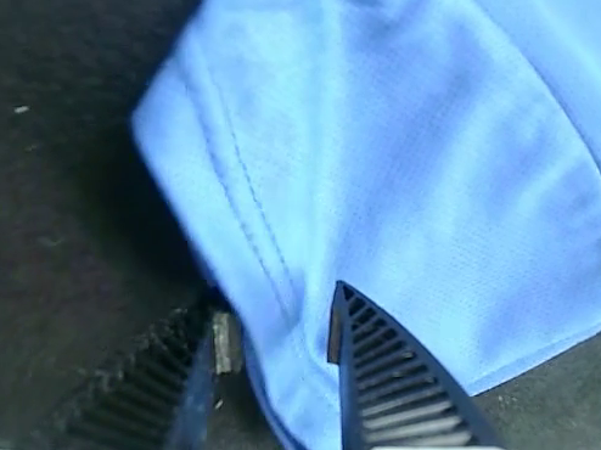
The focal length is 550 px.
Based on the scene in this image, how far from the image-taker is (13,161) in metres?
0.111

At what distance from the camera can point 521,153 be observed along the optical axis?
151mm

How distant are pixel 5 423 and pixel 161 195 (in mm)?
66

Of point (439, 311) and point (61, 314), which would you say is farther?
point (439, 311)

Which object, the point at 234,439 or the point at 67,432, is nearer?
the point at 67,432

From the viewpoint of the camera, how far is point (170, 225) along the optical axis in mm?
128

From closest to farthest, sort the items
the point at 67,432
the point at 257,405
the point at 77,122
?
the point at 67,432, the point at 77,122, the point at 257,405

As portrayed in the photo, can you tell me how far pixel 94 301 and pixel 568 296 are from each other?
0.132 m

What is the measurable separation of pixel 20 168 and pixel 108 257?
27 mm

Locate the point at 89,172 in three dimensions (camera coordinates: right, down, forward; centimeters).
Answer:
(-4.6, -1.2, 11.8)

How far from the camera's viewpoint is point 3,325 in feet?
0.396

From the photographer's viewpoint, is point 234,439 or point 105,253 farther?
point 234,439

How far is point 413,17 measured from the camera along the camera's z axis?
0.129 metres

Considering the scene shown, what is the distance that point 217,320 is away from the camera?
118 mm

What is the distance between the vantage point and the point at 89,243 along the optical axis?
0.122 metres

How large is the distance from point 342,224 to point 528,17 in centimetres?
7.2

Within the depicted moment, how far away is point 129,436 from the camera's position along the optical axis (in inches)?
3.32

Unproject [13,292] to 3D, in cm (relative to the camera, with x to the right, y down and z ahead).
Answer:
(-6.4, 1.5, 12.0)

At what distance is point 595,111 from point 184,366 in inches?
5.10

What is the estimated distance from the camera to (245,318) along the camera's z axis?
123mm

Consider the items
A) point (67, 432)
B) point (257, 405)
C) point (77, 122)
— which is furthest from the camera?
point (257, 405)

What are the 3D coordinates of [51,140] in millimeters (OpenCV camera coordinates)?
(-52, -18, 113)

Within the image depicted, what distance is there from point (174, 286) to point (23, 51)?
0.201 ft
